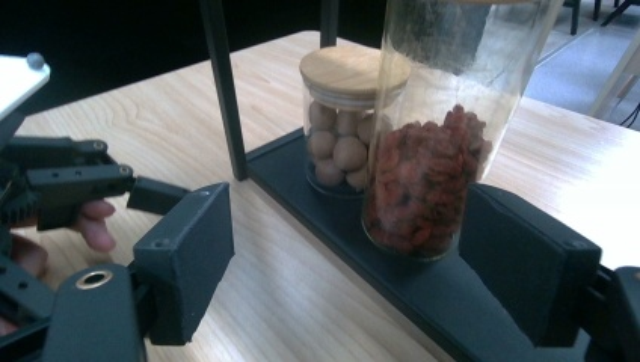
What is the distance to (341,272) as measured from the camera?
21.1 centimetres

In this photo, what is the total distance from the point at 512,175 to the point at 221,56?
0.810ft

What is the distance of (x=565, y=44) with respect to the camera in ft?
6.979

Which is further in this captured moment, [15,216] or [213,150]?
[213,150]

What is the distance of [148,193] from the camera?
0.187 metres

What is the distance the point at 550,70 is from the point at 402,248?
85.36 inches

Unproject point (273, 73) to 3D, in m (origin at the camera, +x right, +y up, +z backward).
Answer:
(-0.060, 0.142, -0.433)

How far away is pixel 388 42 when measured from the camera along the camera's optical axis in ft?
0.457

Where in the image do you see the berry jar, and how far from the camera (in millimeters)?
(427, 174), 155 millimeters

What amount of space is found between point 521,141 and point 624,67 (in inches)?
47.45

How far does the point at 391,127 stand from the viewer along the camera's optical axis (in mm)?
153

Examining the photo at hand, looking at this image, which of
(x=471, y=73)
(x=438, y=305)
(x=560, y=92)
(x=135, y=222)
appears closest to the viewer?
(x=471, y=73)

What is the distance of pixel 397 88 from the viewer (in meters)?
0.142

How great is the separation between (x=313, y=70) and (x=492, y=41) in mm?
108

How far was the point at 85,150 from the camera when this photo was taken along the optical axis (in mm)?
179

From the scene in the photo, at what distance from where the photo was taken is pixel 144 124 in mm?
336

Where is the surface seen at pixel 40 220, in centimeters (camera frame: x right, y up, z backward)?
(-15.2, -2.2, -17.7)

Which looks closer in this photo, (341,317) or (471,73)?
(471,73)
